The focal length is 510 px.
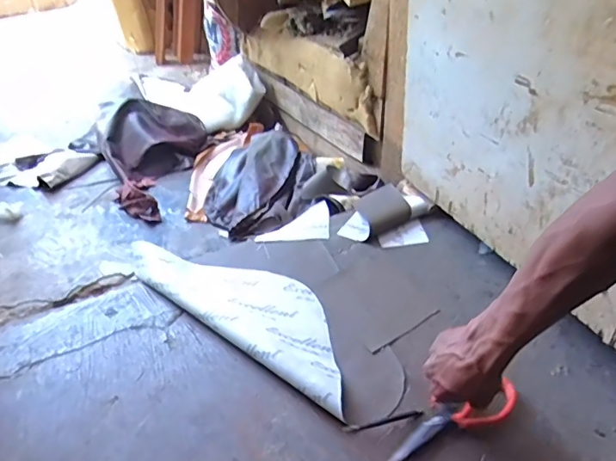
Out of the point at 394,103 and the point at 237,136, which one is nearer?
the point at 394,103

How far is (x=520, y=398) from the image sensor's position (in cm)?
67.8

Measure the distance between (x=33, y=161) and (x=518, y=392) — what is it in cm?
134.8

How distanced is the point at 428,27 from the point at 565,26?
0.828 feet

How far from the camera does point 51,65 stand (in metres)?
2.11

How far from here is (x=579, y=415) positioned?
661mm

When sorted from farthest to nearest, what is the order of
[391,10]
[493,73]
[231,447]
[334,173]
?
[334,173] → [391,10] → [493,73] → [231,447]

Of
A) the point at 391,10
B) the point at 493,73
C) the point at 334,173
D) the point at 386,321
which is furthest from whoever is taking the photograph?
the point at 334,173

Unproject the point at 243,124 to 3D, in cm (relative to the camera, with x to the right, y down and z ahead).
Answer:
(-19.0, -31.1, 147.9)

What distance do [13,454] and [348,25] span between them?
102.7 centimetres

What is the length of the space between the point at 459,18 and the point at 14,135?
1.47 m

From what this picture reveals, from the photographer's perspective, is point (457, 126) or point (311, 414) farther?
point (457, 126)

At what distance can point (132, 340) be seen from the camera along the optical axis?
2.553ft

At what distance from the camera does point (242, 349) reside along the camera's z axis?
0.73m

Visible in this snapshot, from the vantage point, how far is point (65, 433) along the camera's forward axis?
2.163 ft

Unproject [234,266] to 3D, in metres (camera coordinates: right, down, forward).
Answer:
(-0.129, 0.063, 0.890)

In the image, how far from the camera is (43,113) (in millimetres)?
1738

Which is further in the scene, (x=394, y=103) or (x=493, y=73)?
(x=394, y=103)

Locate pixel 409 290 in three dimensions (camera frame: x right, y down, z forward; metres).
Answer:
(0.166, 0.098, 0.831)

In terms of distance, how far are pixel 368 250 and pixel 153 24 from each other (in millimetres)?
1617

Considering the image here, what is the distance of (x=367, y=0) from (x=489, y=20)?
0.40 metres

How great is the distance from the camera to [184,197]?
4.236 ft

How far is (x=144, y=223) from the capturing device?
1.22 meters
